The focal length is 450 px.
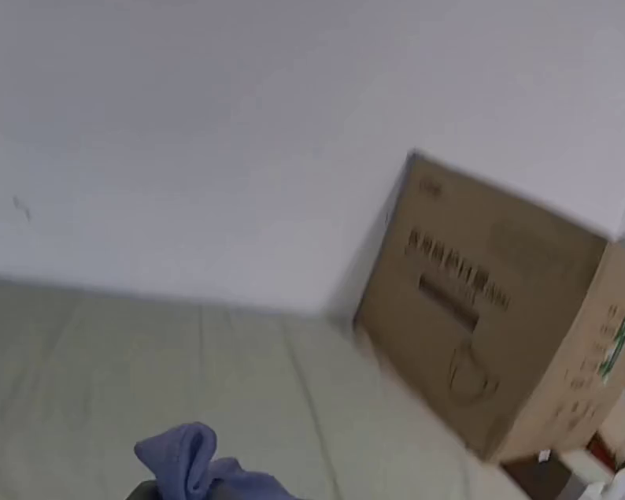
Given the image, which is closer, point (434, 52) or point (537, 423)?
point (537, 423)

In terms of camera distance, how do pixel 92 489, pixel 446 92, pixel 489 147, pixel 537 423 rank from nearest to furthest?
pixel 92 489, pixel 537 423, pixel 446 92, pixel 489 147

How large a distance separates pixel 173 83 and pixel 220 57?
0.390ft

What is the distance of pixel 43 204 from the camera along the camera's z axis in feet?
2.739

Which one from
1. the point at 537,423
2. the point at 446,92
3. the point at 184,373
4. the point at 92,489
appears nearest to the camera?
the point at 92,489

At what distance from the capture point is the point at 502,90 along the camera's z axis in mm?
1300

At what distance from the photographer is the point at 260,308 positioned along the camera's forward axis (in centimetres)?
116.8

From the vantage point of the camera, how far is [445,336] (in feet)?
3.375

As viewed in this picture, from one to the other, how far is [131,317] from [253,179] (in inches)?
16.75

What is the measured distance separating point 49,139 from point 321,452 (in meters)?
0.805

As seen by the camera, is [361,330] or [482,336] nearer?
[482,336]

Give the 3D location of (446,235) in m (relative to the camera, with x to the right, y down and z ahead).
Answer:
(0.331, -0.040, 1.090)

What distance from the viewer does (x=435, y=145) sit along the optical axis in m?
1.256

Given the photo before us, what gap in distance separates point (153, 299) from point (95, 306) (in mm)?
159

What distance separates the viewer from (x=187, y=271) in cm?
104.6

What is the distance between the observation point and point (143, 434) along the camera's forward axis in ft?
1.891

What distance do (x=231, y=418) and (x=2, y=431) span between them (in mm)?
365

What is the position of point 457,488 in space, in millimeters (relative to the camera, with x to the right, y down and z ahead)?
(288, 413, 727)

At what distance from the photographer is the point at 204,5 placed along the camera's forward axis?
0.854m

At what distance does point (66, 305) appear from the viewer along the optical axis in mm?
828

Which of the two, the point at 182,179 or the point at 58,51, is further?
the point at 182,179

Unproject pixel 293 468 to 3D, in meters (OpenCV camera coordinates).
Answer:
(-0.016, 0.328, 0.631)

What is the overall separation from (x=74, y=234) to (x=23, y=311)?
0.220m
